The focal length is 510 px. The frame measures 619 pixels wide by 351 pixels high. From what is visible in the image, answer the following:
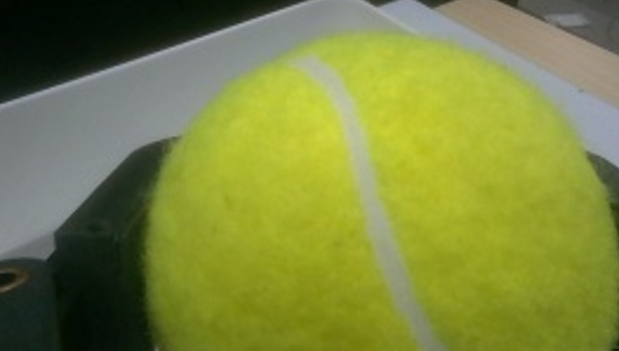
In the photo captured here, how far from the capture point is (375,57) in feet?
0.21

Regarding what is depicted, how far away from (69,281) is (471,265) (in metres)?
0.05

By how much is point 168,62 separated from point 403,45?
21.6cm

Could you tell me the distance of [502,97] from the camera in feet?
0.20

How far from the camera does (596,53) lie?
0.45 metres

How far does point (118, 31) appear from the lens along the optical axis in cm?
109.6

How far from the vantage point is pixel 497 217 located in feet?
0.17

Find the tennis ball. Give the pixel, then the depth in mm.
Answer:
[380,229], 51 mm

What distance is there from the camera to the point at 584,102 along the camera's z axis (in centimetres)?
36.8

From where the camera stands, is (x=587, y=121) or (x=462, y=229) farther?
(x=587, y=121)

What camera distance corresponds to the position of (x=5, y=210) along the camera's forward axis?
0.25 m

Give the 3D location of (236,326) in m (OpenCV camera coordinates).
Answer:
(-0.007, 0.015, 0.054)

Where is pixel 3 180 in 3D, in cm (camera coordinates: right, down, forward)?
(-14.7, 0.2, 24.7)

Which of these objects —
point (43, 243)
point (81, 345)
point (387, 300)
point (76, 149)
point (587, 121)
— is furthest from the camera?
point (587, 121)

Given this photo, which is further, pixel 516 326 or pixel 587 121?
pixel 587 121

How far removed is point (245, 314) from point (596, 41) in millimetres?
1893

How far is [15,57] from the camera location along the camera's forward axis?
1030mm
